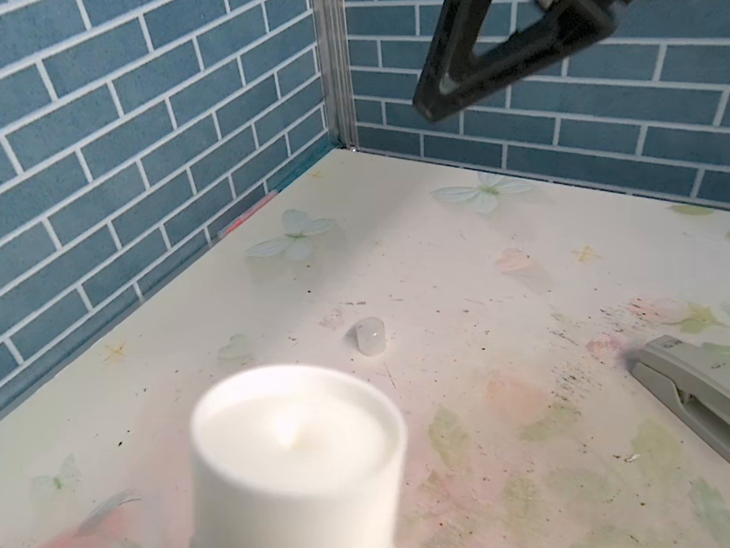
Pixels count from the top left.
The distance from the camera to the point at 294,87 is 30.1 in.
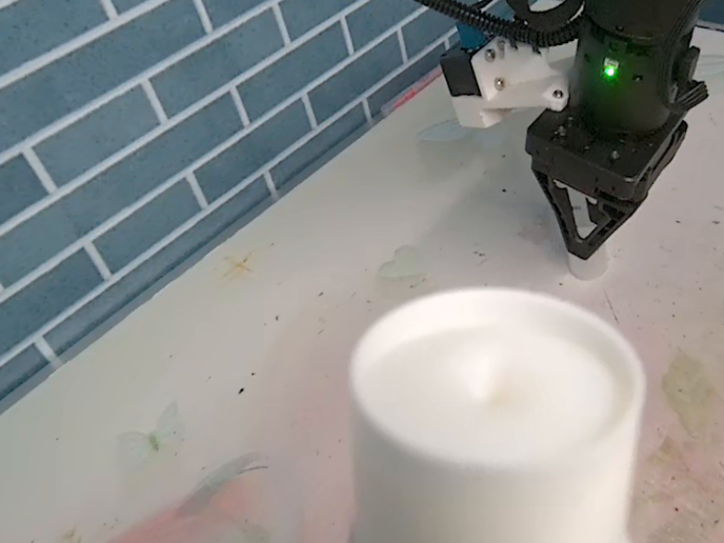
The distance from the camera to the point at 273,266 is 22.4 in.
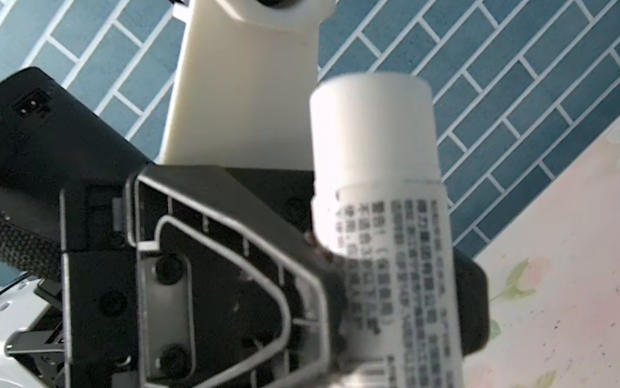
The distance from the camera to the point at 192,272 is 5.2 in.
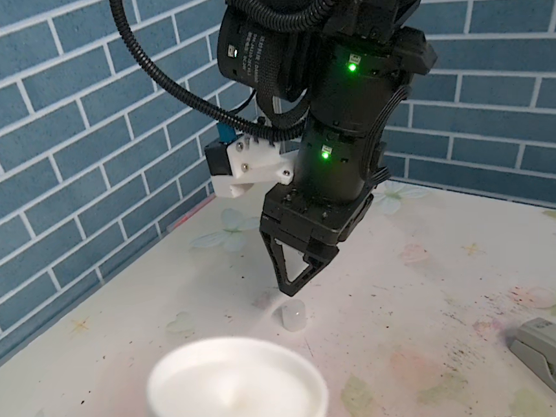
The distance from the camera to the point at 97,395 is 16.5 in.
